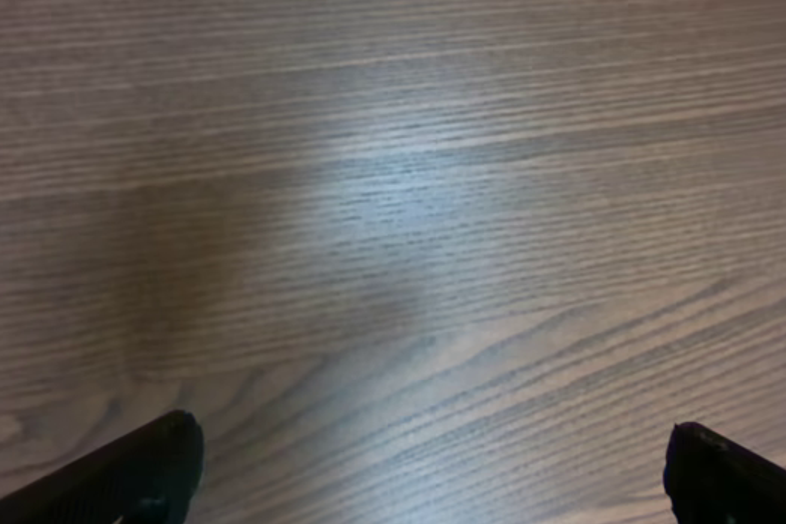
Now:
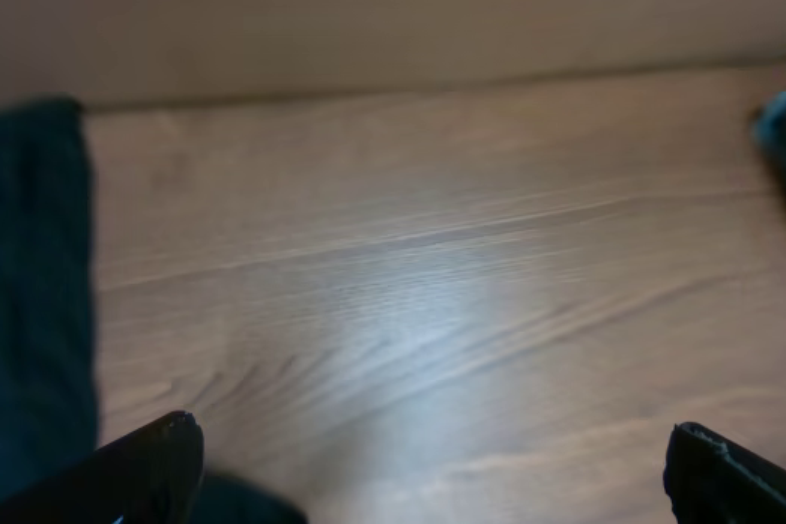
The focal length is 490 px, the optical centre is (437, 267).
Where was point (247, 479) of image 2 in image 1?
out of view
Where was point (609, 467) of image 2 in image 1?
hidden
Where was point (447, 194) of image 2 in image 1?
[562, 50]
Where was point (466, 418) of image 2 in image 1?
[548, 456]
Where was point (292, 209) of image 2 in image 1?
[244, 63]
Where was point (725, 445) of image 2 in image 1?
on the gripper
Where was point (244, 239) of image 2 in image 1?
[141, 128]
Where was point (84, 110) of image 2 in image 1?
out of view
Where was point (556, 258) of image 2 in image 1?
[732, 193]
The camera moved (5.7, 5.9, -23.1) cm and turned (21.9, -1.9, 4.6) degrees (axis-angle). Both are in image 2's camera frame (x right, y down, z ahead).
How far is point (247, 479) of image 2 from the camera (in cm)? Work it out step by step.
Match in image 1: out of view, so can't triangulate
Depth ≈ 39.9 cm
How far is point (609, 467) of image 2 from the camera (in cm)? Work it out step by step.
Match in image 1: hidden, so can't triangulate
Depth ≈ 45.9 cm
